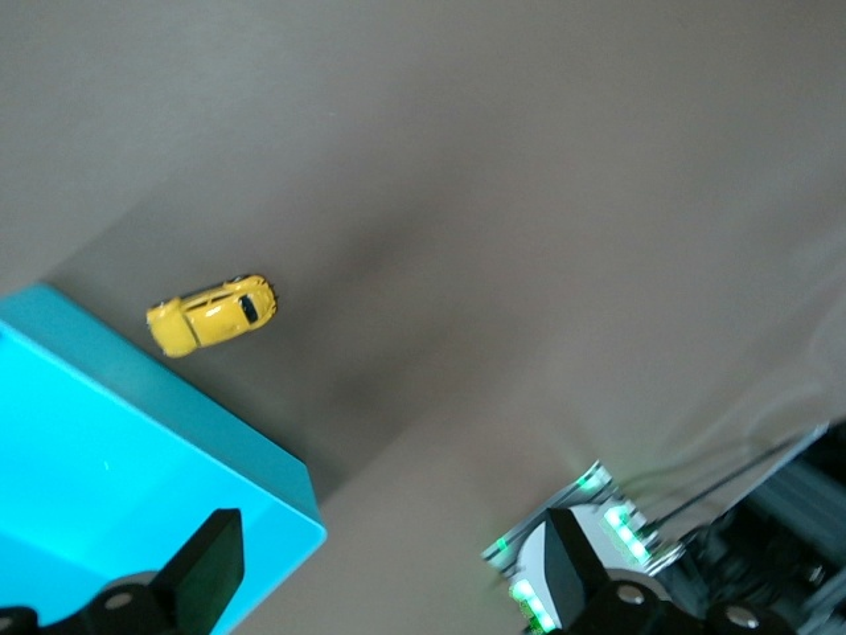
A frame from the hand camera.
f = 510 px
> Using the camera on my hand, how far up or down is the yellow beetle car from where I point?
up: 4.4 centimeters
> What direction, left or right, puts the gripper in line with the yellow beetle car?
left
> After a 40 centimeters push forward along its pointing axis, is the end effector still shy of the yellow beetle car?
no
